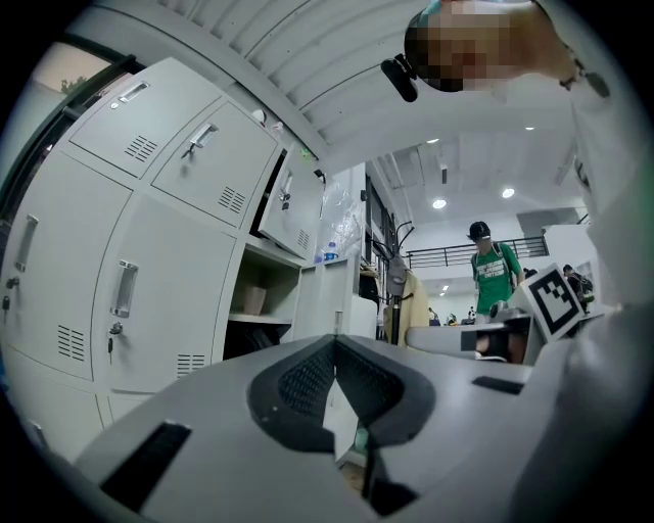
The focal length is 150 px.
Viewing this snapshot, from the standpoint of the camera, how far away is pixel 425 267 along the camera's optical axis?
5.690 metres

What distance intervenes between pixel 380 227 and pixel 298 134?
162.01 inches

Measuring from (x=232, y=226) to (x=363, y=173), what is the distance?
2932mm

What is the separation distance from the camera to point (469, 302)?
450.7 centimetres

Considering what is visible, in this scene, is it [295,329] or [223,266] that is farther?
[295,329]

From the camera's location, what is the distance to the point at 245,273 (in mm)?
771

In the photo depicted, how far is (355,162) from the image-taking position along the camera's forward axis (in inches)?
56.48

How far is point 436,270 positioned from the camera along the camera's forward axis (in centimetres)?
545.4

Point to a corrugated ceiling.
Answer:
(308, 42)

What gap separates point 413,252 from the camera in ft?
19.877

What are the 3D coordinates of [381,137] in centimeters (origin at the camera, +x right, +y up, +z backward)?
(49.6, 115.6, -116.8)

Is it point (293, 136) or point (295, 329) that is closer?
point (295, 329)

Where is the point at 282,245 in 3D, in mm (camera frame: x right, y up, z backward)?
(-150, 51, -494)

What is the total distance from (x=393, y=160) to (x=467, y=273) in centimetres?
483.9

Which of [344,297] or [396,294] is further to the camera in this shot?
[396,294]

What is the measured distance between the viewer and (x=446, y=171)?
332.4 centimetres

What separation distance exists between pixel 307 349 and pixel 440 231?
7.289 m

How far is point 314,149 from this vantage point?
4.541 feet
